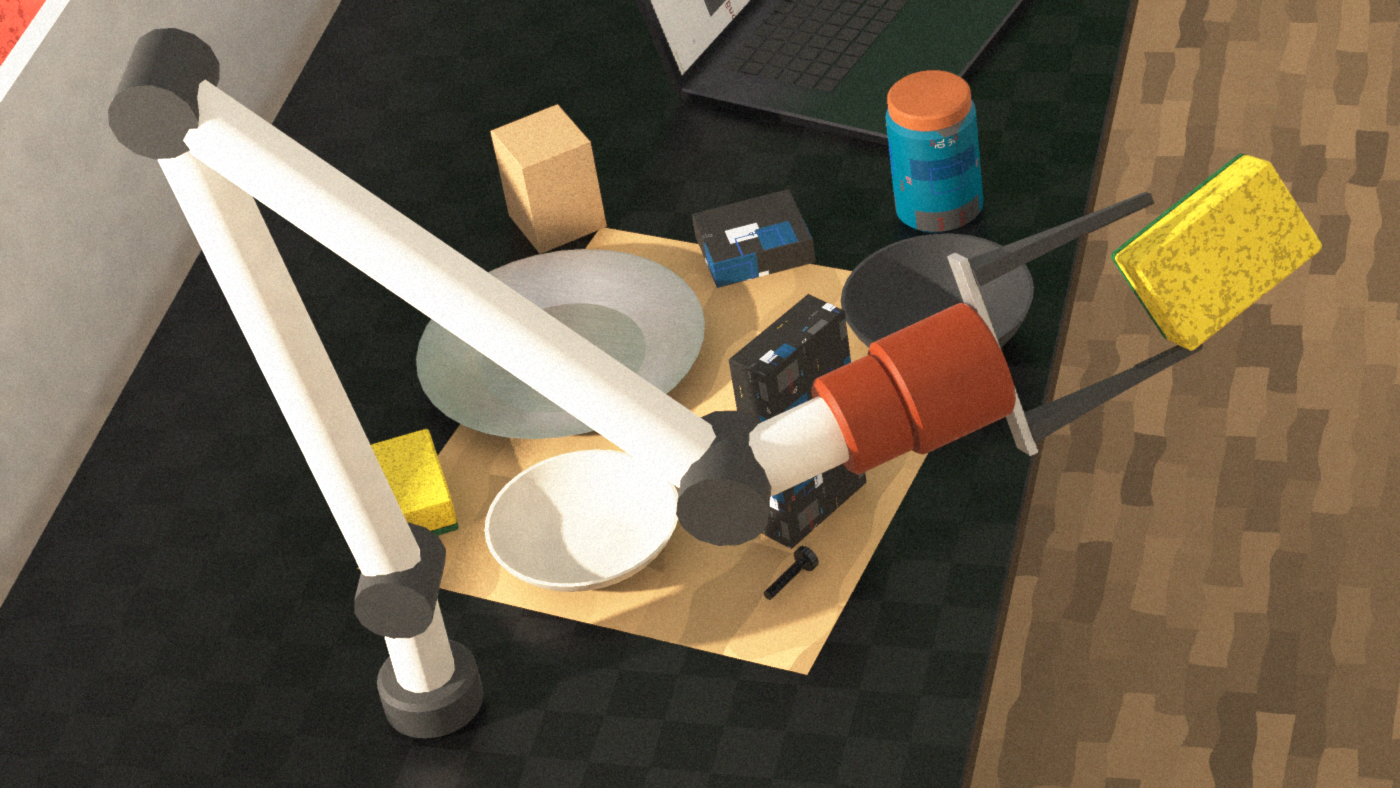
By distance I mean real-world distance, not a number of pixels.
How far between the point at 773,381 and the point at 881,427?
359 millimetres

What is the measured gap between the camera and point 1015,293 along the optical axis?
7.516 ft

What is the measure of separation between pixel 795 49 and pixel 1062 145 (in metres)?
0.279

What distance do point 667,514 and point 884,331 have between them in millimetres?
263

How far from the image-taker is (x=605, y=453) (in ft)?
7.234

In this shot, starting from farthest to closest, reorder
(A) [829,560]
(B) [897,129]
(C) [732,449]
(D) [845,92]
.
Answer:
(D) [845,92] > (B) [897,129] > (A) [829,560] > (C) [732,449]

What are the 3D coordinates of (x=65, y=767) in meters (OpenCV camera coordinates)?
(-0.453, 0.267, 2.076)

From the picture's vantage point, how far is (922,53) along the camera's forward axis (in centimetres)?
258.3

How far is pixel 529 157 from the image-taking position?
2.406m

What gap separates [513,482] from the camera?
219.3 centimetres

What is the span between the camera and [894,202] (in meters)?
2.445

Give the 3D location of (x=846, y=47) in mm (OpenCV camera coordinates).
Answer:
(131, -310, 2604)

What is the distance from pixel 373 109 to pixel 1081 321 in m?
1.152

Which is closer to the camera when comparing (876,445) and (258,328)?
(876,445)

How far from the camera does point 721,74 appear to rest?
2599 millimetres

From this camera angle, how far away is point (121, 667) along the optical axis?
214.6 cm

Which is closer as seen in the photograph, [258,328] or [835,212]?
[258,328]
